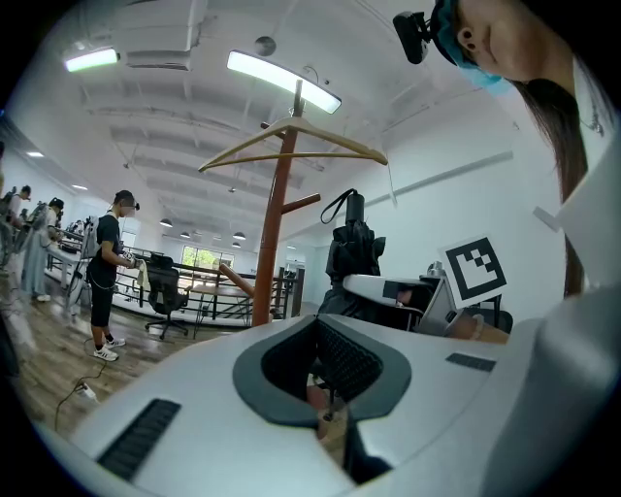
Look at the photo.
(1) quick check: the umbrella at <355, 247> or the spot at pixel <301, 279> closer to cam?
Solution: The umbrella at <355, 247>
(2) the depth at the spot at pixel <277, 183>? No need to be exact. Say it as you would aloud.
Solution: Twenty-nine centimetres
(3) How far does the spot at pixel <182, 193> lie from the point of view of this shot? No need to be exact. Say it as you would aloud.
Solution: Three hundred fifty centimetres
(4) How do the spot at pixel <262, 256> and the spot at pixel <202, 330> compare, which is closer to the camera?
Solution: The spot at pixel <262, 256>
